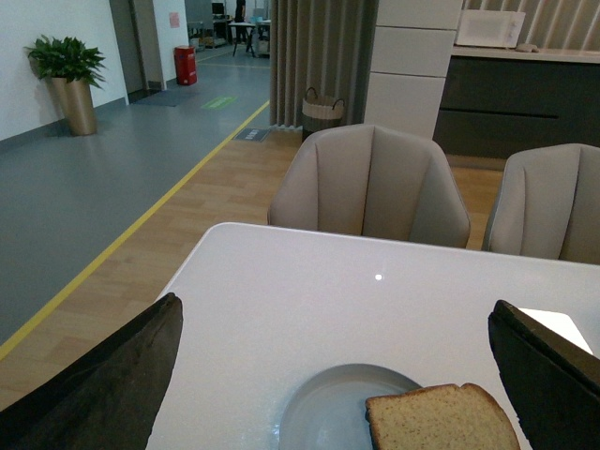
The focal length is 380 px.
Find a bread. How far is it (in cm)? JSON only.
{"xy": [441, 423], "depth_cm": 39.2}
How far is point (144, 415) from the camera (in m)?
0.08
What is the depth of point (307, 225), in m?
0.93
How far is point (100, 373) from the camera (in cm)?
6.9
